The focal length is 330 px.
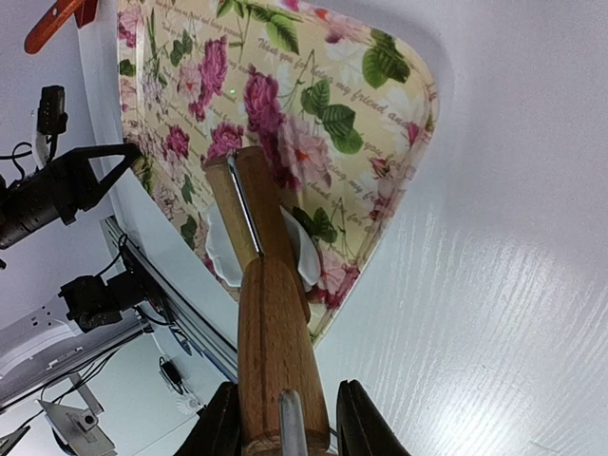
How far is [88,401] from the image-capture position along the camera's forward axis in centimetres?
68.3

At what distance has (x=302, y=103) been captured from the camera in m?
0.137

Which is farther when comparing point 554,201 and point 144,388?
point 144,388

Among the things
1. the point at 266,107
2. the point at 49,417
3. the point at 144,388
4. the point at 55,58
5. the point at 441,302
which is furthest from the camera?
the point at 144,388

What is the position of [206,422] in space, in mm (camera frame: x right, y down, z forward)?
(-21, 45, 65)

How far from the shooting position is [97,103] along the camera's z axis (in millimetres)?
422

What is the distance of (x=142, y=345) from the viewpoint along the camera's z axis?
3.335 ft

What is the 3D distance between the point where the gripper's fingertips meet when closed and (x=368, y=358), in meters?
0.102

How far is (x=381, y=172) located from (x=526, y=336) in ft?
0.294

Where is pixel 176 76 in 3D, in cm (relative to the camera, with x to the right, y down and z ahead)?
(-8.7, -10.9, 20.7)

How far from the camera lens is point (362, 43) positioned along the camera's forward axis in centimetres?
10.4

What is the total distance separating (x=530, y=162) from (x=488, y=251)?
0.037m

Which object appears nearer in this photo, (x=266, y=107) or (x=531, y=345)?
(x=531, y=345)

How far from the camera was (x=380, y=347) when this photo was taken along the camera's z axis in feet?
0.562

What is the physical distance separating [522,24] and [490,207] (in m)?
0.061

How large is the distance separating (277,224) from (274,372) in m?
0.076

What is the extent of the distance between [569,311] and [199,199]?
0.806ft

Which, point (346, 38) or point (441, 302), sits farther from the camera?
point (441, 302)

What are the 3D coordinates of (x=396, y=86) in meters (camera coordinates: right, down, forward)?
(0.035, -0.049, 0.104)

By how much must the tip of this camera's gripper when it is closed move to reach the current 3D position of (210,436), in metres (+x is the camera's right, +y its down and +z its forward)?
(-0.021, -0.005, -0.033)

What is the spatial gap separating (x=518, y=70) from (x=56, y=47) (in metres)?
0.672

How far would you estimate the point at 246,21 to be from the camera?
13.9 centimetres

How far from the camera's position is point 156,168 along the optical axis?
30.0cm

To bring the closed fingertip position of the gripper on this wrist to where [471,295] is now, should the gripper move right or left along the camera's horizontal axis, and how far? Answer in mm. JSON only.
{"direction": "right", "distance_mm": 68}

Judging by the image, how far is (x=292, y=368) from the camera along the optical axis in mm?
90

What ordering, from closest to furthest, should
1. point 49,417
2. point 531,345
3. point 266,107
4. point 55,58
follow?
point 531,345 → point 266,107 → point 55,58 → point 49,417

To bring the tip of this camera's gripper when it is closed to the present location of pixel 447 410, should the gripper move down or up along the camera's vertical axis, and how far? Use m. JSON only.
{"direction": "down", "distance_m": 0.051}
